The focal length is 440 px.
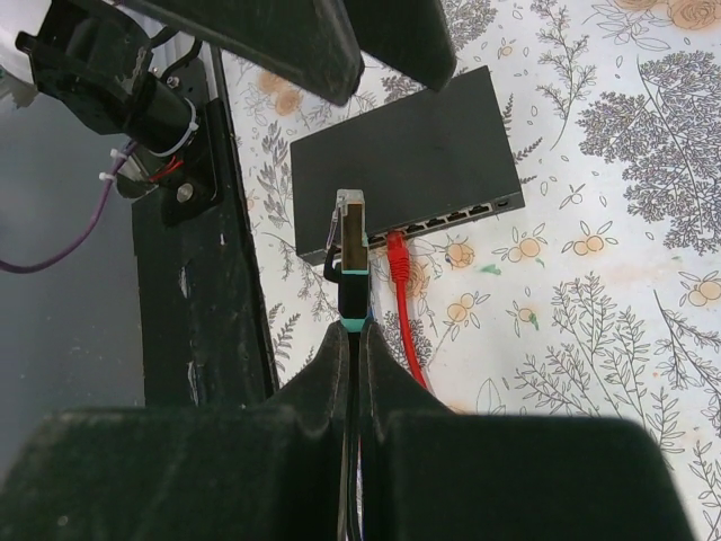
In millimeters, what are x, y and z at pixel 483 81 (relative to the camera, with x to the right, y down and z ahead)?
(83, -130, 296)

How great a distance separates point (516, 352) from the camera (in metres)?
0.26

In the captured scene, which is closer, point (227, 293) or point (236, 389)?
point (236, 389)

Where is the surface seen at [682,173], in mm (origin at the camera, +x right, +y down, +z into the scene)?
(186, -59, 253)

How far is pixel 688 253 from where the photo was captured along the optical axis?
0.788 ft

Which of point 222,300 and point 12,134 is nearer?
point 222,300

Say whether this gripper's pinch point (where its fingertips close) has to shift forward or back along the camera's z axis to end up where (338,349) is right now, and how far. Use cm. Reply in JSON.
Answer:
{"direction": "back", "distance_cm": 3.5}

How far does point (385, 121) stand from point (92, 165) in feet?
1.27

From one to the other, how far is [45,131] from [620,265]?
27.07 inches

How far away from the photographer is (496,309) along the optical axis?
27.5 centimetres

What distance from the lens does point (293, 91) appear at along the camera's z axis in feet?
1.33

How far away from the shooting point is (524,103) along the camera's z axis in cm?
30.7

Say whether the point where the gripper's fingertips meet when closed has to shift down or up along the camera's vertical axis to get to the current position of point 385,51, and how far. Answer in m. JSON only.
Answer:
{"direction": "up", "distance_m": 0.102}

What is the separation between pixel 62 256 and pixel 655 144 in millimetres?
556

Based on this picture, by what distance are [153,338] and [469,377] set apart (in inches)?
10.92

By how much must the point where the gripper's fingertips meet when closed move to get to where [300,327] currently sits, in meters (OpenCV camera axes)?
(-0.044, 0.019, 0.181)

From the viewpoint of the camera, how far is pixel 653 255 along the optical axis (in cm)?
24.7

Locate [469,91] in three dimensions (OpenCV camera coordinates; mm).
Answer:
(73, -124, 298)

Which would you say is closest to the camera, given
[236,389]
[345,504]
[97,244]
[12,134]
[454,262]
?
[345,504]

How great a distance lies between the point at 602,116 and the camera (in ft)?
0.92

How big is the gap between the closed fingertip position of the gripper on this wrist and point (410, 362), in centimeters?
13.8

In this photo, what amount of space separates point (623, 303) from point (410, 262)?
0.13 metres

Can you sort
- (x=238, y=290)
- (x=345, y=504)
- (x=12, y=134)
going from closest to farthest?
(x=345, y=504) → (x=238, y=290) → (x=12, y=134)

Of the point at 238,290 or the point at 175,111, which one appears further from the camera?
the point at 175,111

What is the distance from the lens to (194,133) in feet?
1.41

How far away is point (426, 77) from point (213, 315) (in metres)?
0.28

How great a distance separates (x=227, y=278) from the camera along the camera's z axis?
1.237 ft
